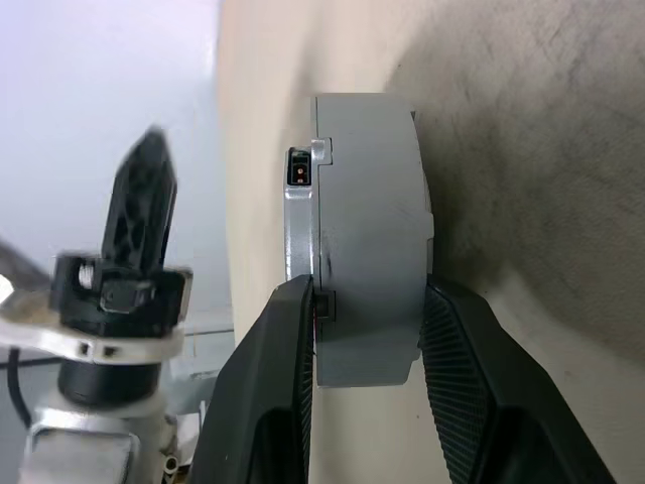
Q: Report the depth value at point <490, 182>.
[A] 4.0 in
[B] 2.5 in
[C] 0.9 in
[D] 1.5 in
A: [A] 4.0 in
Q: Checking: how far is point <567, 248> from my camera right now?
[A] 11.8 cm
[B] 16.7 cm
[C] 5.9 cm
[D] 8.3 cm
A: [D] 8.3 cm
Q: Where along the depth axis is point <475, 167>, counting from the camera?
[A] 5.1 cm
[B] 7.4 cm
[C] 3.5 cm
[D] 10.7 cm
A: [D] 10.7 cm
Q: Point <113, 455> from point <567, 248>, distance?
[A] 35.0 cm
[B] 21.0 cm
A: [B] 21.0 cm
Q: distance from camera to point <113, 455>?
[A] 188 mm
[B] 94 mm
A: [A] 188 mm
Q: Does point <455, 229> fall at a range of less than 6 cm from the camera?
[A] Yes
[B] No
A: [B] No
